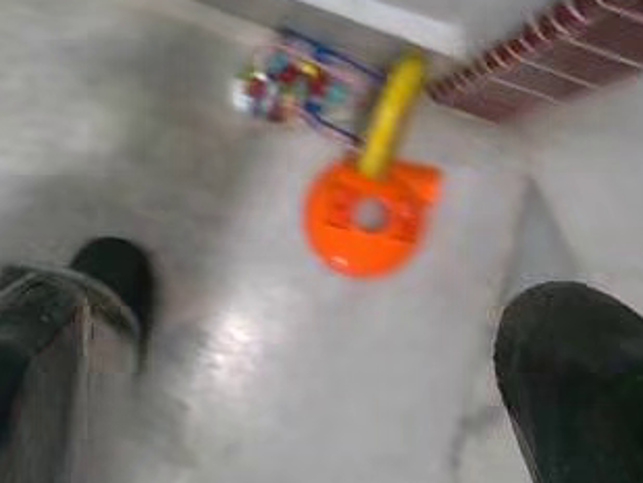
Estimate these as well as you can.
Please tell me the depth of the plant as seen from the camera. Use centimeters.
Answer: I'd need a view that shows the plant, and this one doesn't.
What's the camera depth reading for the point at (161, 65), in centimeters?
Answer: 62.0 centimetres from the camera.
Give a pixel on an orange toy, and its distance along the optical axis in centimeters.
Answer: (371, 209), 62.2 centimetres
